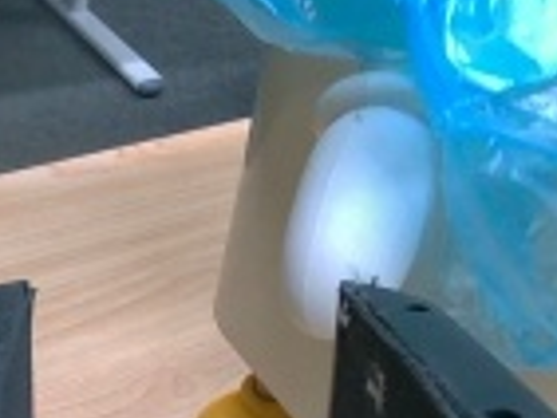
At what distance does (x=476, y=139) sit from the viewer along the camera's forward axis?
0.146m

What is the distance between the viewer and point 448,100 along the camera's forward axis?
5.72 inches

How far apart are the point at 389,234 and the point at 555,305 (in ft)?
0.100

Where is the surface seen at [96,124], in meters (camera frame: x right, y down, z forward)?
(-0.360, -0.168, 1.689)

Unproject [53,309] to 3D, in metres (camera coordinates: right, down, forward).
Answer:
(-0.110, 0.049, 0.407)

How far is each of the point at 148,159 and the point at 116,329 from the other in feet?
0.491

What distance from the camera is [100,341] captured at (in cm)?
39.9

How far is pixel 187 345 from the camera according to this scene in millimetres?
413

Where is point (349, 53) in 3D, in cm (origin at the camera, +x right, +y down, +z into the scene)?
(1.3, -3.0, 17.9)

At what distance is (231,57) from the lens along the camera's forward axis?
6.751 feet

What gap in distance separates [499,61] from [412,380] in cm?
7.8

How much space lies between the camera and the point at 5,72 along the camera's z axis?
176.9 cm

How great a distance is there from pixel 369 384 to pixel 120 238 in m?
0.378

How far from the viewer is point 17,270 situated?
42.2 centimetres

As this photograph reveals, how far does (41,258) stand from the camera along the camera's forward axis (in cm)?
43.4

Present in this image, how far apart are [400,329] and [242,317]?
0.216 meters

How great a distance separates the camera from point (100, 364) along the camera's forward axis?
387 millimetres

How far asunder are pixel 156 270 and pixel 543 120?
320 millimetres
